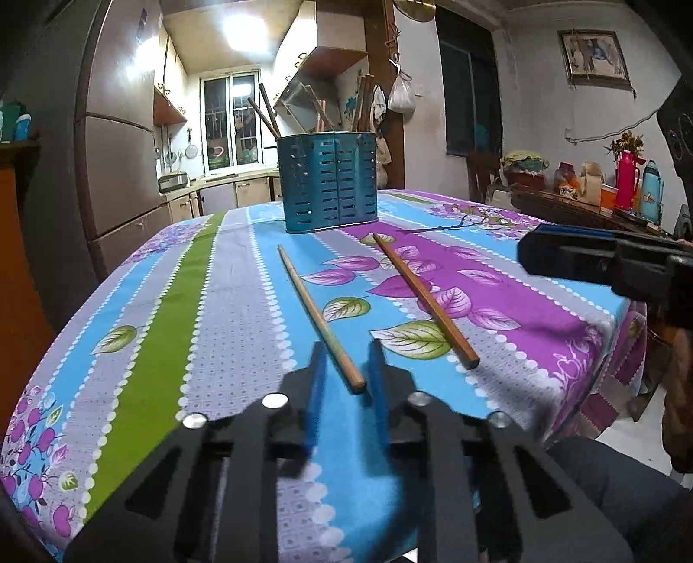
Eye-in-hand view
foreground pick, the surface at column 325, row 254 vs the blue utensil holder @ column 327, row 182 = the surface at column 325, row 254
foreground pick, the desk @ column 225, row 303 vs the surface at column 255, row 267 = the desk @ column 225, row 303
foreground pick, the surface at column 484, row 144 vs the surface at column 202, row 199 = the surface at column 484, row 144
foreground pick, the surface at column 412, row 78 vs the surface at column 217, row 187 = the surface at column 412, row 78
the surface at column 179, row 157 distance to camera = 2.50 metres
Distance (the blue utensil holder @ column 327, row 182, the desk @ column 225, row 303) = 0.23 metres
